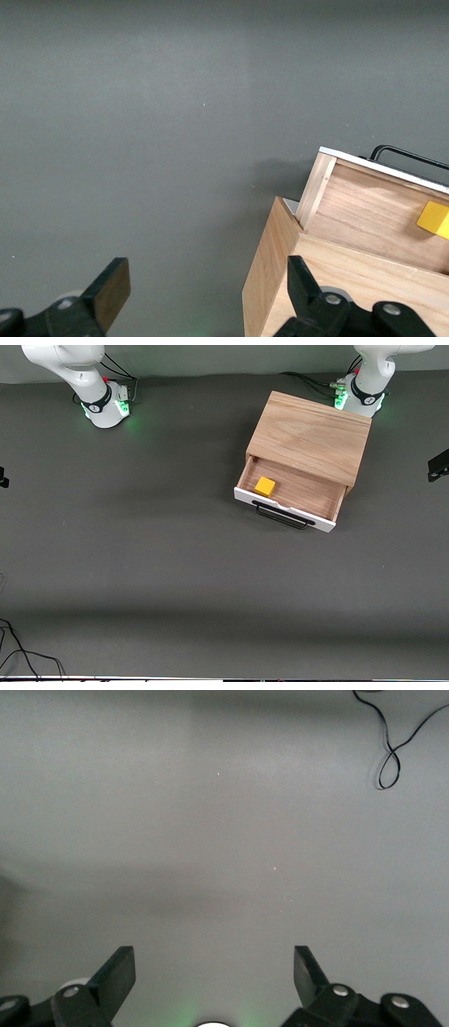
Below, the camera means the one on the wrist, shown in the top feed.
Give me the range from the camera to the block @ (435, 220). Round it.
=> about 44 cm
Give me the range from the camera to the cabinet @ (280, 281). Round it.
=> about 43 cm
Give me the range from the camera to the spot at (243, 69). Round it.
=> about 55 cm
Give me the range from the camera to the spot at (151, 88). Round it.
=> about 56 cm
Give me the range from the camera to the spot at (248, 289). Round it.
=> about 61 cm
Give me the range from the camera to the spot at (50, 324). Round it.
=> about 9 cm
